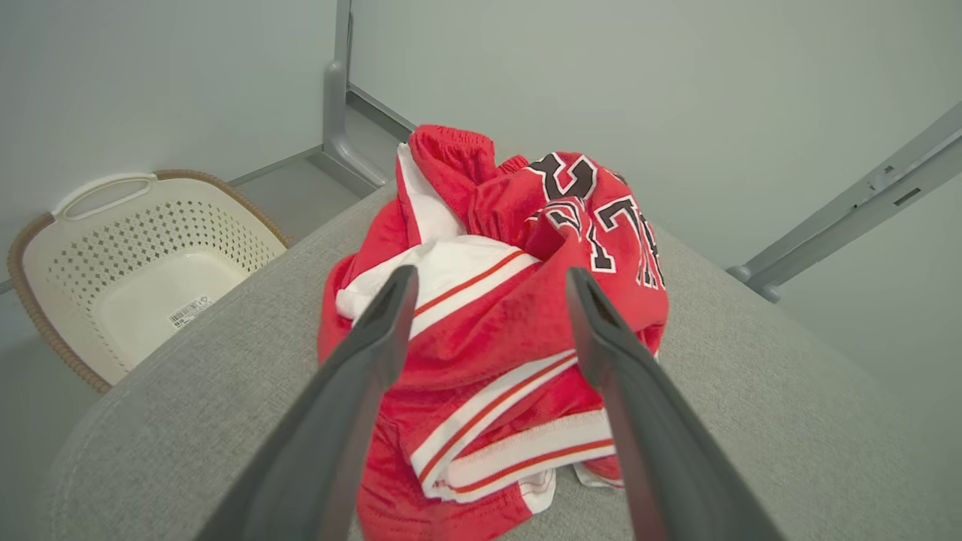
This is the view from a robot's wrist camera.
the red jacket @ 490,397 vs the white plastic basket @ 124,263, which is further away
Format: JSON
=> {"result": "white plastic basket"}
